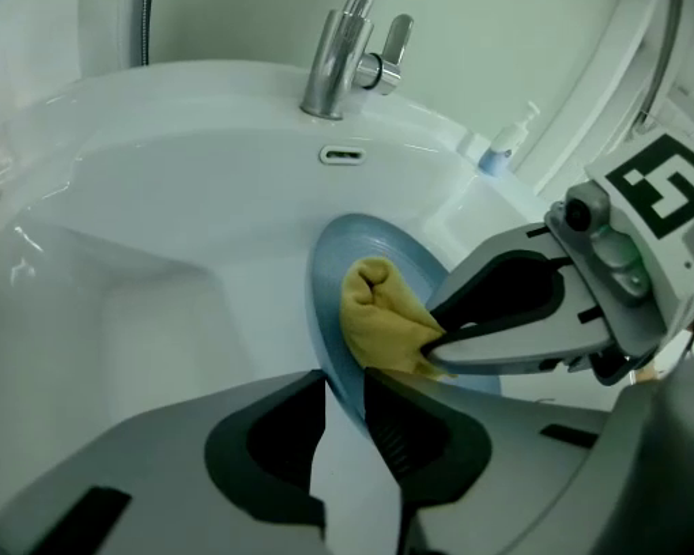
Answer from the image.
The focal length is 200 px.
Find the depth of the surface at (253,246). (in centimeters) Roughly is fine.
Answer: The surface at (253,246) sits about 20 centimeters away.
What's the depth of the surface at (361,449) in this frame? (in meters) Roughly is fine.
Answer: Its depth is about 0.16 meters.
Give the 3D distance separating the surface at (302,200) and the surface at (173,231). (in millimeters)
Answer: It's about 125 millimeters.
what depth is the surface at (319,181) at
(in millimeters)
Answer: Its depth is about 192 millimeters.
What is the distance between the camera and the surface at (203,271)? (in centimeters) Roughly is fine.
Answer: It's 18 centimeters away.
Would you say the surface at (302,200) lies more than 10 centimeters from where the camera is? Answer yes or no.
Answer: yes
